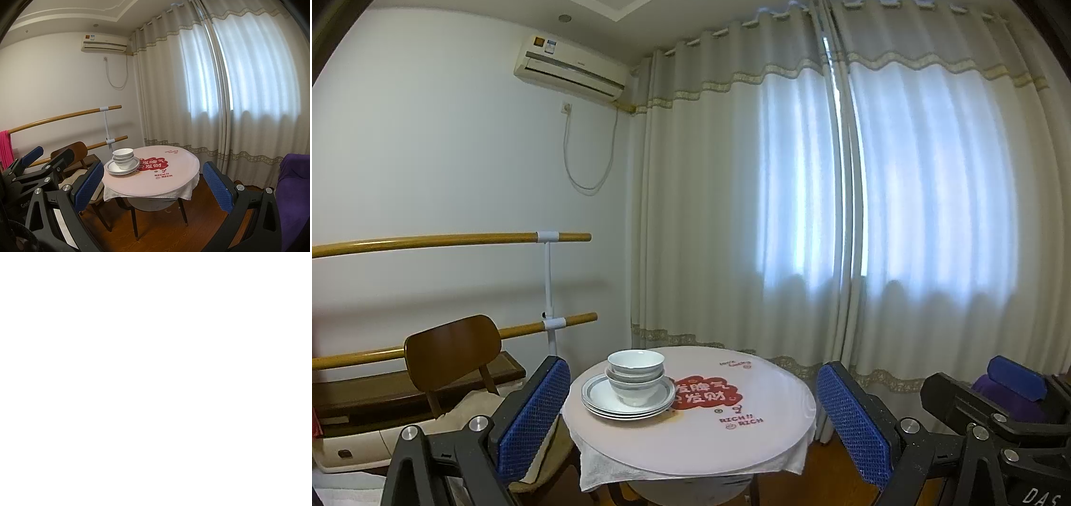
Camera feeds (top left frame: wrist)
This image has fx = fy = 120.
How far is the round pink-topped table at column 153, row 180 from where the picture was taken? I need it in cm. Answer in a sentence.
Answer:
The round pink-topped table at column 153, row 180 lies at roughly 53.1 cm from the camera.
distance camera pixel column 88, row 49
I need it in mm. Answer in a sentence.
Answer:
The depth of pixel column 88, row 49 is 1426 mm.
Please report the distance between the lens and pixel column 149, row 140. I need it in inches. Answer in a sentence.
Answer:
From where the picture was taken, pixel column 149, row 140 is about 82.0 in away.
